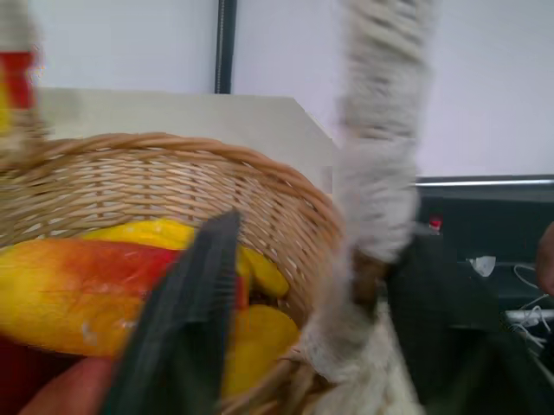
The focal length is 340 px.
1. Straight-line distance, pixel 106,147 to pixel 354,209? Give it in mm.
210 millimeters.
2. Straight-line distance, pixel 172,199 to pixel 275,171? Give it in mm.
82 millimeters.
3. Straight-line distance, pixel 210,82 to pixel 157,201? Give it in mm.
685 millimeters.
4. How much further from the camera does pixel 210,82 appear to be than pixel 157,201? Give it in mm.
606 millimeters.
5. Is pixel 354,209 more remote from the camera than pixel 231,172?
No.
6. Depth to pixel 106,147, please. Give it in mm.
232 millimeters.
